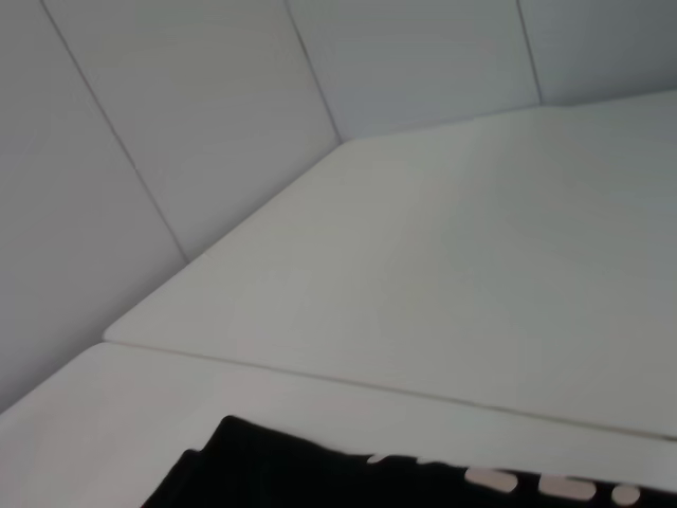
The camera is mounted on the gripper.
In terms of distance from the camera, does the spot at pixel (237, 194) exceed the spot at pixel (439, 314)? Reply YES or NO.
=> YES.
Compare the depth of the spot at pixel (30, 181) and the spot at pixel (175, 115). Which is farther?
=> The spot at pixel (175, 115).
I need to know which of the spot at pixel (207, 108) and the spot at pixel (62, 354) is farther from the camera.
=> The spot at pixel (207, 108).
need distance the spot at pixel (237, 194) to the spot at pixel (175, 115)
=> 15.8 cm.
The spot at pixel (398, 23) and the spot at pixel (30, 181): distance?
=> 56.4 cm.
